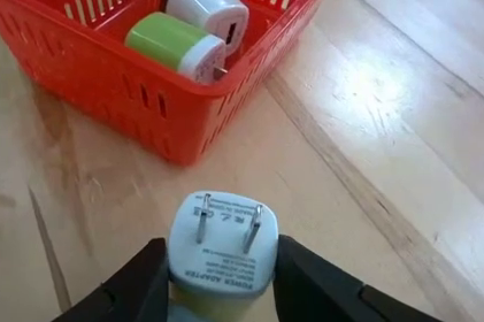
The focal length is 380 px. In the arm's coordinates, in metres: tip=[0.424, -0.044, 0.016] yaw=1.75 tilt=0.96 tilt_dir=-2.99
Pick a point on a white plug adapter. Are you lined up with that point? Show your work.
White plug adapter: pixel (222, 244)
Where the gripper would land if it went straight down: (230, 261)
Offset right in the picture ≈ -0.004 m
Offset up in the picture ≈ 0.000 m
Picture right, in the arm's axes = (cos(yaw), sin(yaw)) = (cos(1.75), sin(1.75)) = (-0.178, 0.984)
Picture up, in the arm's axes = (-sin(yaw), cos(yaw)) = (-0.984, -0.178)
Move = offset right × picture right + offset up × picture up = -0.004 × (-0.178, 0.984) + 0.000 × (-0.984, -0.178) = (0.001, -0.004) m
Goal = tip + move = (0.424, -0.044) + (0.001, -0.004) = (0.425, -0.048) m
Distance to move = √(0.001² + (-0.004)²) = 0.004 m
Lined up (within 0.02 m)? 0.004 < 0.02, so yes
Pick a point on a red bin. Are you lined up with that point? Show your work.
Red bin: pixel (137, 60)
Where the gripper would land if it went straight down: (230, 261)
Offset right in the picture ≈ -0.030 m
Offset up in the picture ≈ 0.050 m
Picture right, in the arm's axes = (cos(yaw), sin(yaw)) = (cos(1.75), sin(1.75)) = (-0.178, 0.984)
Picture up, in the arm's axes = (-sin(yaw), cos(yaw)) = (-0.984, -0.178)
Move = offset right × picture right + offset up × picture up = -0.030 × (-0.178, 0.984) + 0.050 × (-0.984, -0.178) = (-0.044, -0.038) m
Goal = tip + move = (0.424, -0.044) + (-0.044, -0.038) = (0.380, -0.082) m
Distance to move = √((-0.044)² + (-0.038)²) = 0.058 m
Lined up (within 0.02 m)? 0.058 ≥ 0.02, so no
